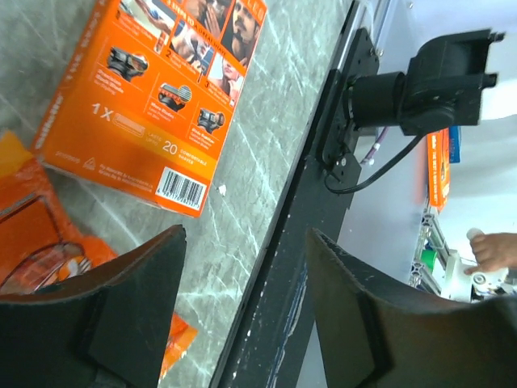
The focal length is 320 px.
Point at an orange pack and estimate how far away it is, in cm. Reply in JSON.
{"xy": [137, 120], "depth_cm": 17.6}
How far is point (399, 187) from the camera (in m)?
0.59
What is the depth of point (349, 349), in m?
0.08
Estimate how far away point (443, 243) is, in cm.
83.4
